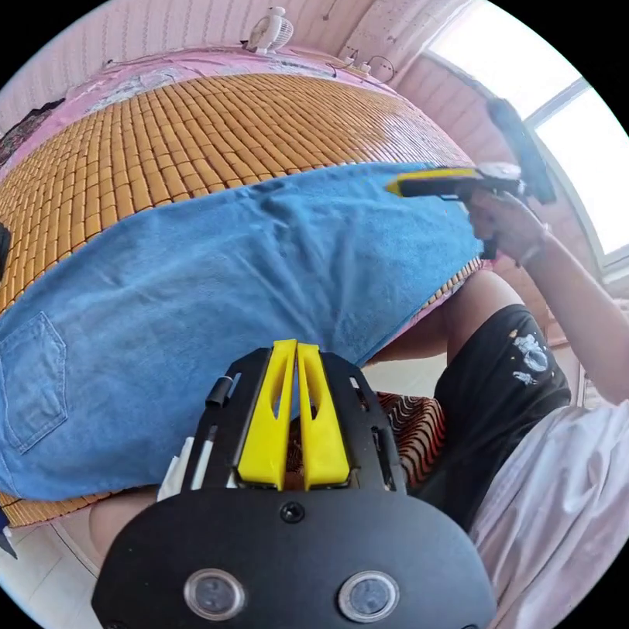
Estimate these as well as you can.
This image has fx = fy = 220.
Please verify whether the lens is less than 4 in from pixel (220, 245). Yes or no?
No.
Is pixel (393, 263) farther from the camera than pixel (227, 274), or is it the other way around?
Pixel (393, 263).
Could you estimate how far pixel (249, 265) is from the camera?
8.2 in.
Can you estimate how far pixel (220, 245) is from pixel (227, 274)?
1.4 in.
